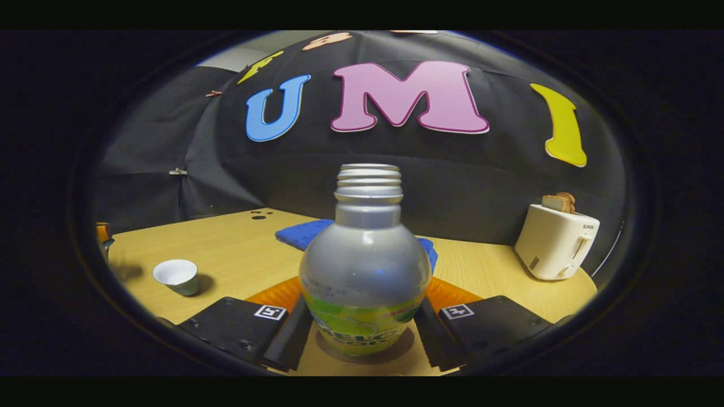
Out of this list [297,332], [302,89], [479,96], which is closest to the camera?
[297,332]

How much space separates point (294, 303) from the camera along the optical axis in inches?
3.69

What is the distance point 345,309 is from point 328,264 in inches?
1.12

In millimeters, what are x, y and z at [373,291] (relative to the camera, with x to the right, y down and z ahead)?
(4, 44, 74)

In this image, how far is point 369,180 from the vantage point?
0.085 meters

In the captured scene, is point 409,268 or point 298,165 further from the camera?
point 298,165

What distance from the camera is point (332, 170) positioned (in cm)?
50.7

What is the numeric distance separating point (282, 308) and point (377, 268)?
2.50 inches

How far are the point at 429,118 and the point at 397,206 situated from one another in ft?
1.234

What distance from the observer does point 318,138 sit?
1.562 feet

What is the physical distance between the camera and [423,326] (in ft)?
0.265

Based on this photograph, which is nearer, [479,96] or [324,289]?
[324,289]

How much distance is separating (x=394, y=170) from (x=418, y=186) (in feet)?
1.202

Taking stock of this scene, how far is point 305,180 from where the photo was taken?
557 mm

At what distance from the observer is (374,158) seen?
447 millimetres

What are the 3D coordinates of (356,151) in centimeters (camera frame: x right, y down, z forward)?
(-2.0, -17.4, 45.7)

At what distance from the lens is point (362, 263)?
79mm

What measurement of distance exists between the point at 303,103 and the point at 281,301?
0.582m

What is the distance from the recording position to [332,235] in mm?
90

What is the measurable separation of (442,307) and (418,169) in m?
0.386

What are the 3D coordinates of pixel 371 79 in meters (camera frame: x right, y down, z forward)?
(0.022, -0.381, 0.347)

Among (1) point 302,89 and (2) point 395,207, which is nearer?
(2) point 395,207

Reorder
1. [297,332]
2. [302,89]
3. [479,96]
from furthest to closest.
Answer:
[302,89], [479,96], [297,332]
